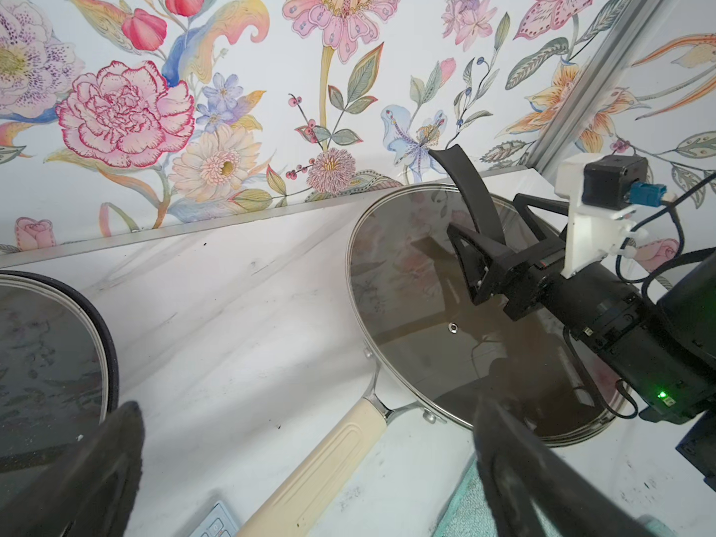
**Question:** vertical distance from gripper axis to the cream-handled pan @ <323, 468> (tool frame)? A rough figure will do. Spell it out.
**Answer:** down one hundred sixty millimetres

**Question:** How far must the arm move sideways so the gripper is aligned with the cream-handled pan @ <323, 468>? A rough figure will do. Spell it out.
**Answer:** right nine millimetres

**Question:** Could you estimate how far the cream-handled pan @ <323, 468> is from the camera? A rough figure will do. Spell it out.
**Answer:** two hundred thirty-eight millimetres

